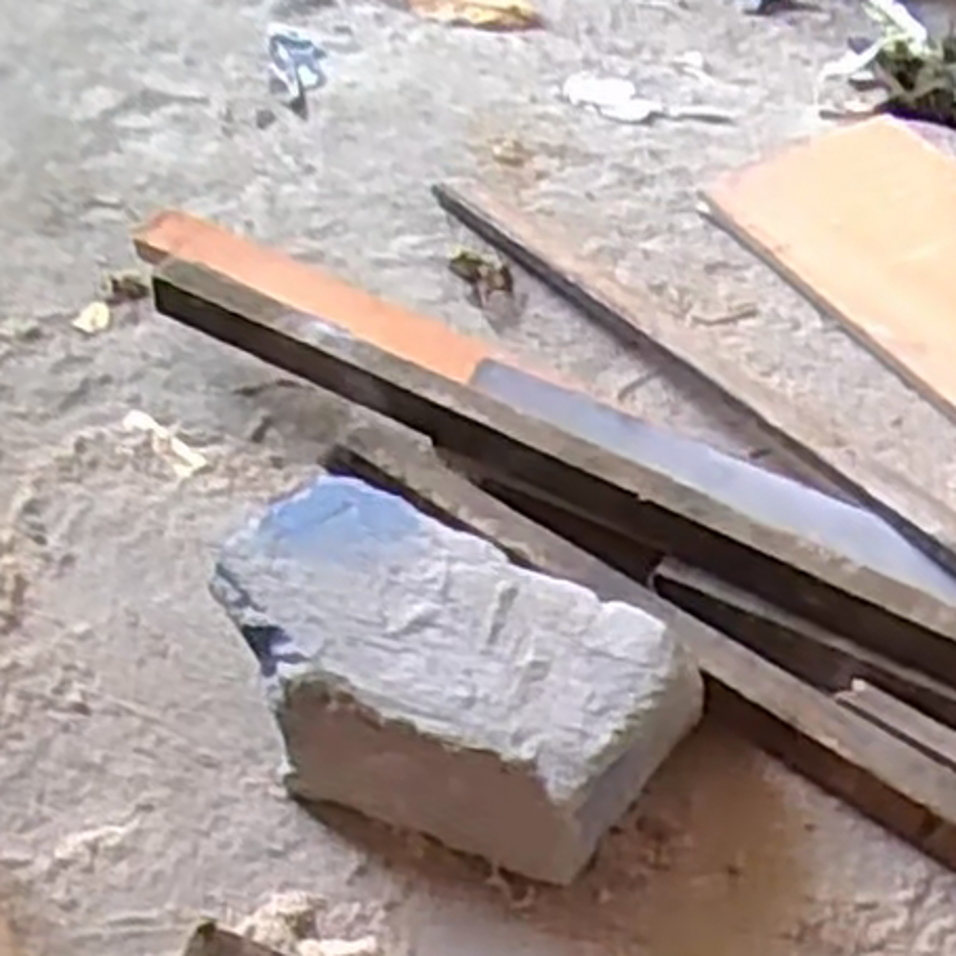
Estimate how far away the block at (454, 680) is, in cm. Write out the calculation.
Endpoints: (212, 567), (654, 773)
Real span ≈ 22.1 cm
Span in pixels = sqrt((654 - 212)^2 + (773 - 567)^2) = 488 px
Focal length ≈ 1500 px
Distance = focal length * real span / span in pixels = 1500 * 22.1 / 488 = 67.9 cm
